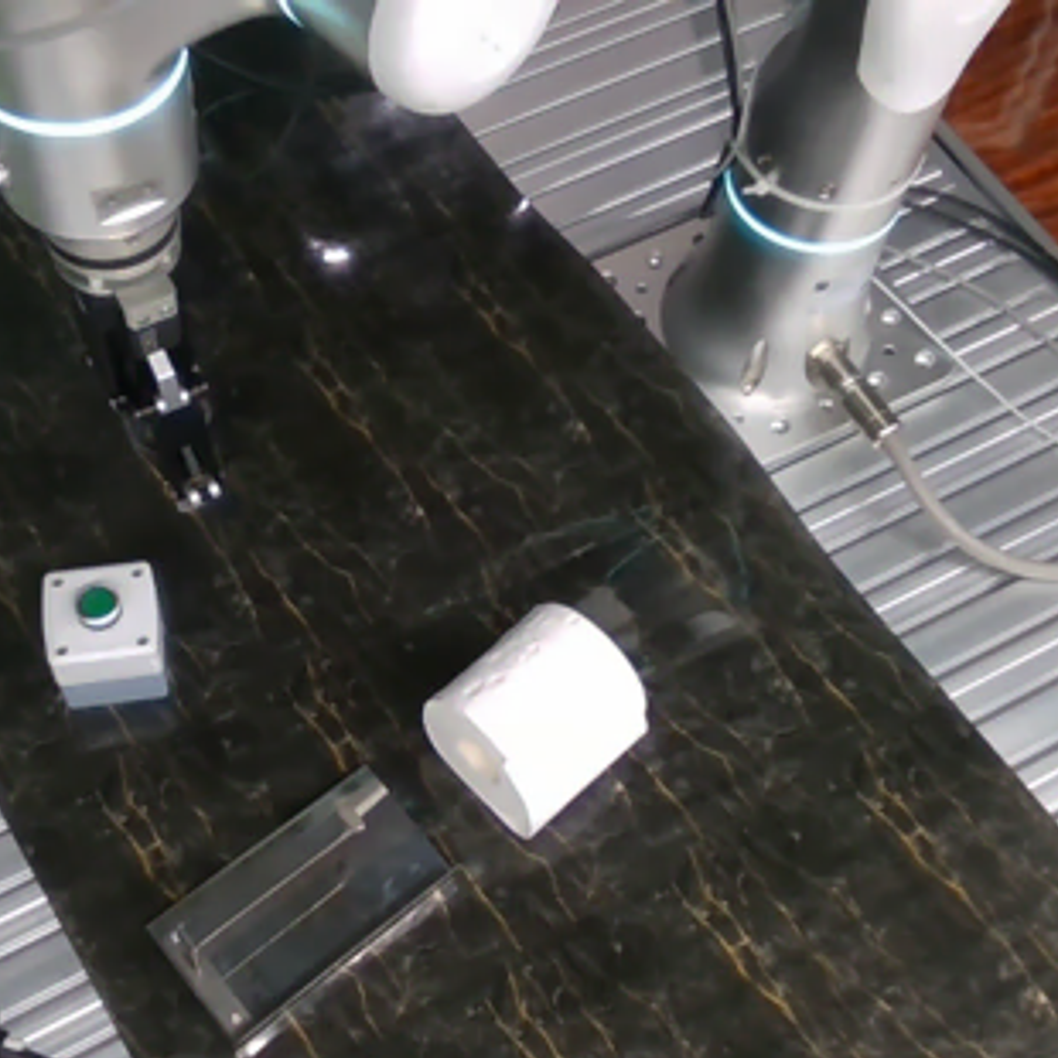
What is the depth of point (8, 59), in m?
0.644
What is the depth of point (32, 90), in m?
0.658
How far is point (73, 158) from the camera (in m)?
0.694
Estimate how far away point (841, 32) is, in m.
0.929
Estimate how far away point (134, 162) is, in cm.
70.7
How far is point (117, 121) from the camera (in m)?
0.687
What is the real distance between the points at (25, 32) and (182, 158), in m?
0.117
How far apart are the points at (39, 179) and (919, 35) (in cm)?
51.6
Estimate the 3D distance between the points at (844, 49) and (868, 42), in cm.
2.3
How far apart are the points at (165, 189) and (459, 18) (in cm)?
18.4
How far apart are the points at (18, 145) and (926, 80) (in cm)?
56.0
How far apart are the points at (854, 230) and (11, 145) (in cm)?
60.6
